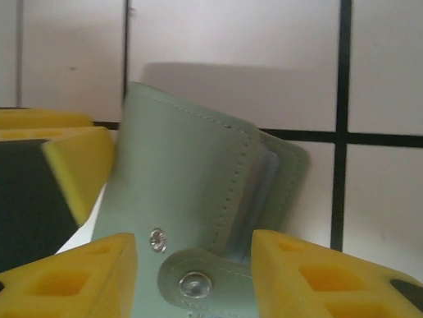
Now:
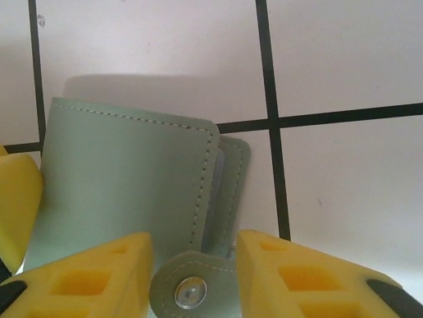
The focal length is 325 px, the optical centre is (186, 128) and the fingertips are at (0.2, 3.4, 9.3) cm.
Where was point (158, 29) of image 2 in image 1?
[235, 24]
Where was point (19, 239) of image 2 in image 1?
[88, 198]
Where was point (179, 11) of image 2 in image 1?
[258, 7]
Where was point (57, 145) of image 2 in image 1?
[127, 124]
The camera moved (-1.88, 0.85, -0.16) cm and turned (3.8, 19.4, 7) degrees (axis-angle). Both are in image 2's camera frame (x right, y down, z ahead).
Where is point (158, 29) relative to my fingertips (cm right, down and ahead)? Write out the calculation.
Same point in image 1: (235, 24)
Lens distortion: small
Corrected for the turn = (235, 24) rotated by (-3.8, -19.4, -7) degrees = (112, 48)
Parallax in x = 112 − 158 = -46 px
Pixels from centre = 112 − 186 = -74 px
Depth = (focal length × move right − pixels from centre × move ahead) / parallax = (325 × (-1.88) − (-74) × (-0.16)) / (-46) = (-611 − 11.84) / (-46) = -622.84 / (-46) = 13.5 cm
Right of the camera = (x − centre x) × depth / focal length = (158 − 186) × 13.5 / 325 = -1.2 cm
Down from the camera = (y − centre y) × depth / focal length = (29 − 128) × 13.5 / 325 = -4.1 cm
From the fingertips = (right, down, depth) − fingertips = (-1.2, -4.1, 13.5) − (0.2, 3.4, 9.3) = (-1.4, -7.5, 4.2) cm
Would closing now pinch that exact spot? no
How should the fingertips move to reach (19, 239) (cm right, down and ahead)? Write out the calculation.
Same point in image 1: (88, 198)
Lens distortion: small
Corrected for the turn = (88, 198) rotated by (-3.8, -19.4, -7) degrees = (-41, 258)
Parallax in x = -41 − 19 = -60 px
Pixels from centre = -41 − 186 = -227 px
Depth = (focal length × move right − pixels from centre × move ahead) / parallax = (325 × (-1.88) − (-227) × (-0.16)) / (-60) = (-611 − 36.32) / (-60) = -647.32 / (-60) = 10.8 cm
Right of the camera = (x − centre x) × depth / focal length = (19 − 186) × 10.8 / 325 = -5.5 cm
Down from the camera = (y − centre y) × depth / focal length = (239 − 128) × 10.8 / 325 = 3.7 cm
From the fingertips = (right, down, depth) − fingertips = (-5.5, 3.7, 10.8) − (0.2, 3.4, 9.3) = (-5.7, 0.3, 1.5) cm
Would closing now pinch that exact spot? no
